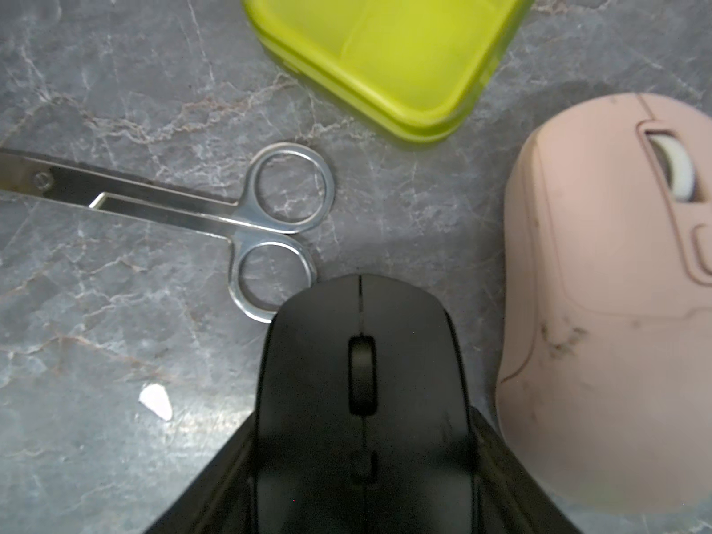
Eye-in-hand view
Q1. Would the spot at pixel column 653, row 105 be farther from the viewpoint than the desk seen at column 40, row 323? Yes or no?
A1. no

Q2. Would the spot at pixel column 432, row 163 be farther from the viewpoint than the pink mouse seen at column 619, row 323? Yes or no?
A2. yes

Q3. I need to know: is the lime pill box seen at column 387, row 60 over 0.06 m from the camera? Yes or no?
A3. yes

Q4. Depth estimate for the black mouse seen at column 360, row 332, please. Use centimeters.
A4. 8.1 cm

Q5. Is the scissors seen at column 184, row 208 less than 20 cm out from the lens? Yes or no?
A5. yes

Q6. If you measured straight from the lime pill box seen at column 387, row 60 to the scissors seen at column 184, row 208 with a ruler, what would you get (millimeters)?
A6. 74 mm

